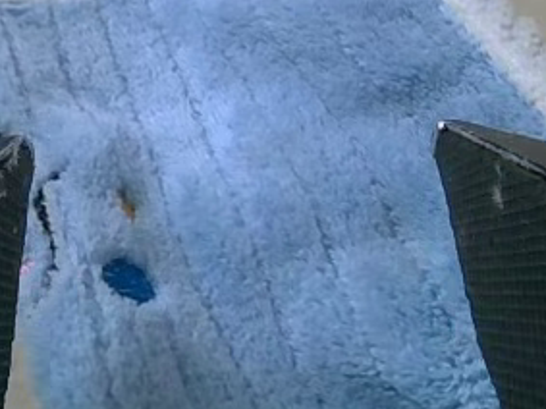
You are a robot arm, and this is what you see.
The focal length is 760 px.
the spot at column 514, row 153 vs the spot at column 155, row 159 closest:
The spot at column 514, row 153.
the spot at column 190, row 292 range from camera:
12.3 cm.
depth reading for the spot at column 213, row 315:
12.1 cm.
